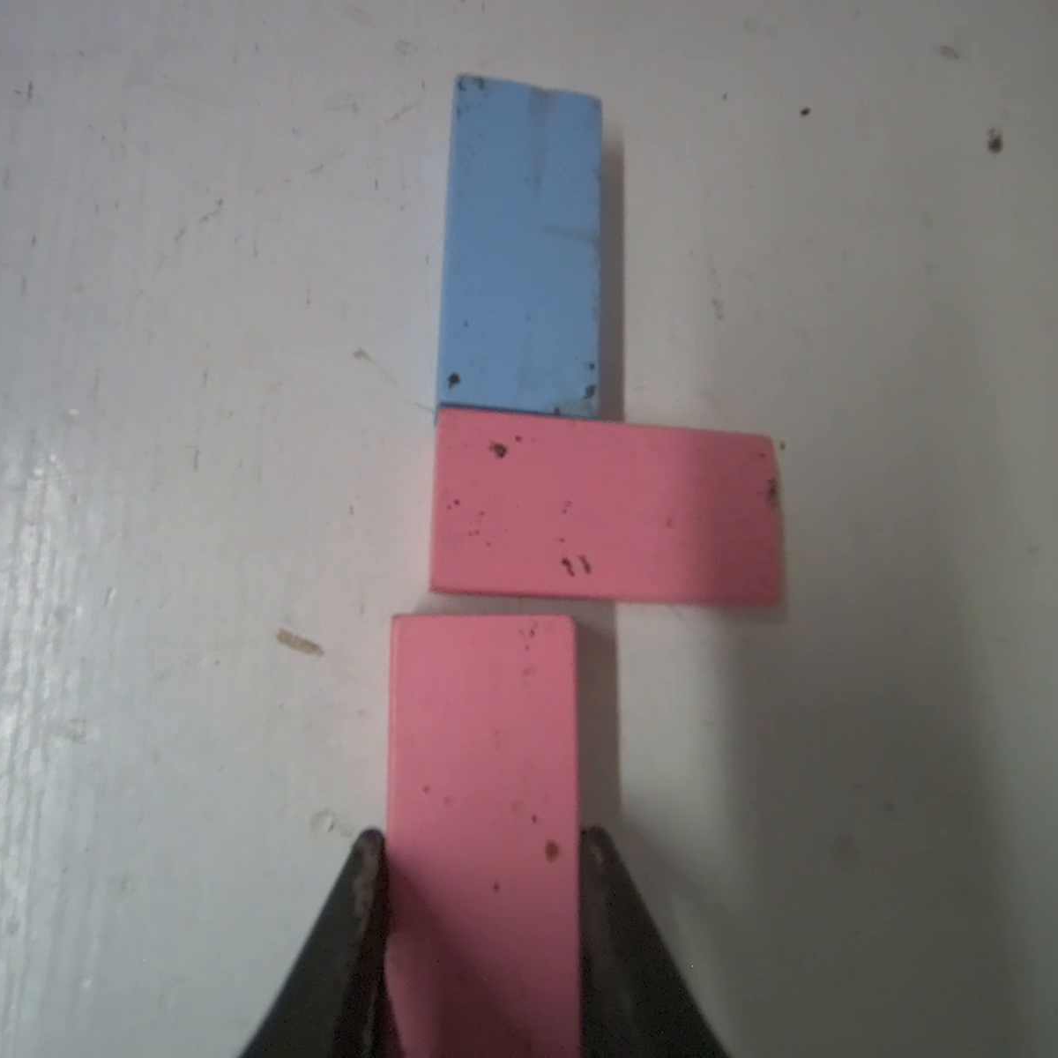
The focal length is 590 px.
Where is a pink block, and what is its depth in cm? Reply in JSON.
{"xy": [604, 518], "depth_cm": 9.9}
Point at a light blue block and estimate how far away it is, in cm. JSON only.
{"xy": [522, 248], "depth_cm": 10.5}
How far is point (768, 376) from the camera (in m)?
0.12
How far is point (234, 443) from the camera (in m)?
0.11
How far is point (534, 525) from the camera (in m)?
0.10
